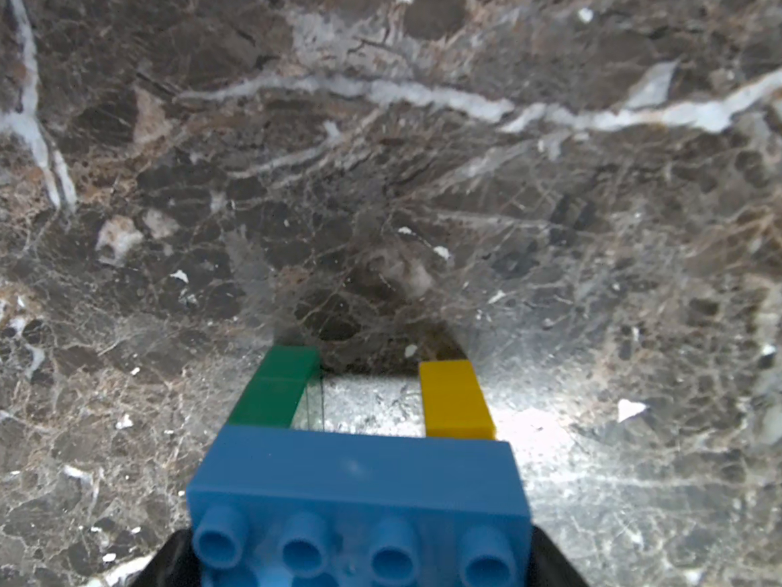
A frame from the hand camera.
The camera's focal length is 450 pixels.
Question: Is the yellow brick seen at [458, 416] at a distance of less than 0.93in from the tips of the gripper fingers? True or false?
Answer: false

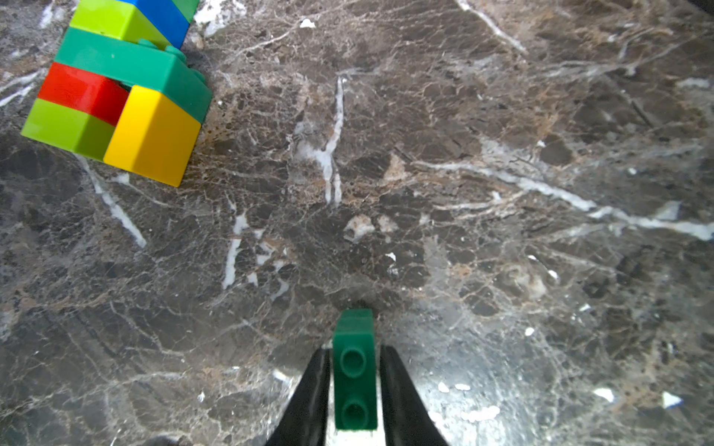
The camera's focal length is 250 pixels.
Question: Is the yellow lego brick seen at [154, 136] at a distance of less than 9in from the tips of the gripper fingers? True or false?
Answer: true

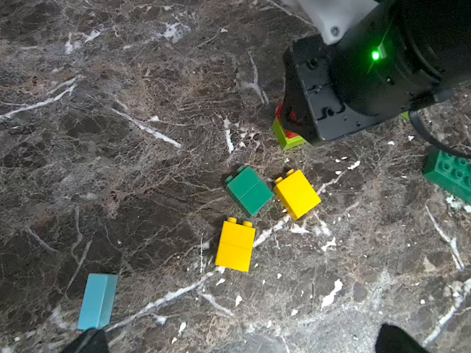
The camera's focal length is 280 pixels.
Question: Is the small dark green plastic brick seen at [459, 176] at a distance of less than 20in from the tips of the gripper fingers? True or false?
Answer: true

